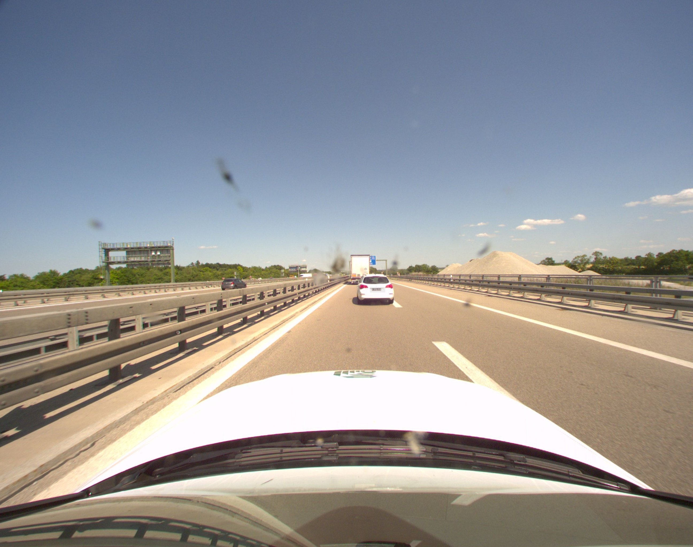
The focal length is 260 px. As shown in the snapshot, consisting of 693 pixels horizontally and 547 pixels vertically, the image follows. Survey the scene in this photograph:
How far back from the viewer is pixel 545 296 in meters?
12.6

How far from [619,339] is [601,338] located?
28cm

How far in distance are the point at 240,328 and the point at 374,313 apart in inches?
189

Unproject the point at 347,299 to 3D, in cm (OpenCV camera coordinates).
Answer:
(-20, 158, 1487)

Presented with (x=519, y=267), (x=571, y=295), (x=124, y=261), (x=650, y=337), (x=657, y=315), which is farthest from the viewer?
(x=519, y=267)

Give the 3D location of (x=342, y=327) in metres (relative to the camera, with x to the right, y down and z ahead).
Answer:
(-0.26, 1.54, 7.32)

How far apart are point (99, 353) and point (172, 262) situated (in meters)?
64.4

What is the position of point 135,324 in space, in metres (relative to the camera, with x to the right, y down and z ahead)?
(-4.90, 1.18, 5.88)

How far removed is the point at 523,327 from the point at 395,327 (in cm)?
337

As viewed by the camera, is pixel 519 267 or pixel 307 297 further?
pixel 519 267

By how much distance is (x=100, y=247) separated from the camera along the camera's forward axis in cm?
5525

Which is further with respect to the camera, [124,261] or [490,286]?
[124,261]

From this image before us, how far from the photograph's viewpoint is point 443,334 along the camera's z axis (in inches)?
246

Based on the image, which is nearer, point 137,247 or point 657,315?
point 657,315

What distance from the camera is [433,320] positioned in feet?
27.2

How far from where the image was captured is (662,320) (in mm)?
7114

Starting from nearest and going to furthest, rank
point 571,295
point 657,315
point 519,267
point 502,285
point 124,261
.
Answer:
point 657,315 → point 571,295 → point 502,285 → point 124,261 → point 519,267

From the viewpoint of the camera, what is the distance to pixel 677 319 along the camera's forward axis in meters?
7.12

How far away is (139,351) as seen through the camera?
3.42m

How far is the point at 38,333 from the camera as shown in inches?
100.0

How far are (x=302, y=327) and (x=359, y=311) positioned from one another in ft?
11.3

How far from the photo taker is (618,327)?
22.3 feet

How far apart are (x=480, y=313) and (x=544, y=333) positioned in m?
3.06
